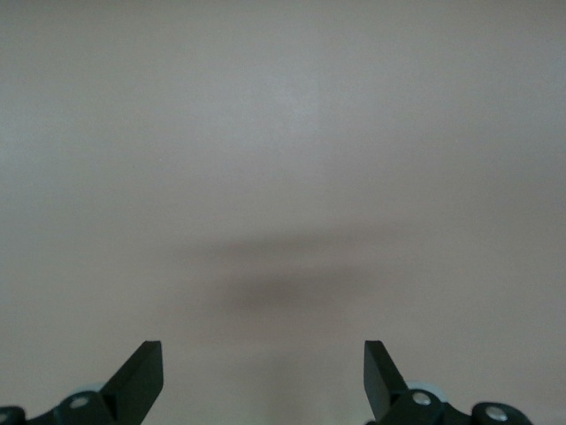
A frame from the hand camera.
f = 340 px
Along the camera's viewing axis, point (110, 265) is 0.60 metres out.
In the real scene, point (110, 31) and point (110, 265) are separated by 0.38 metres, point to point.
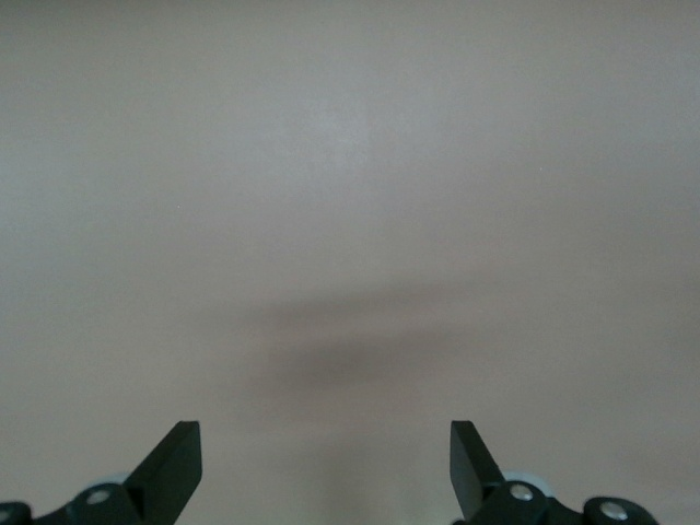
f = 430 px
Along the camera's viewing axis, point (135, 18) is 0.53 metres out.
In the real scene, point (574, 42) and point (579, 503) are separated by 0.66 metres, point to point.
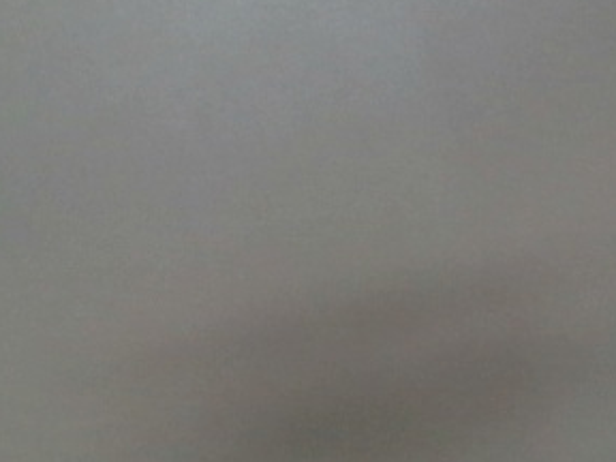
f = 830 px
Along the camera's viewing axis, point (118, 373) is 0.63 metres out.
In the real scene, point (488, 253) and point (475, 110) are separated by 0.11 metres, point to point.
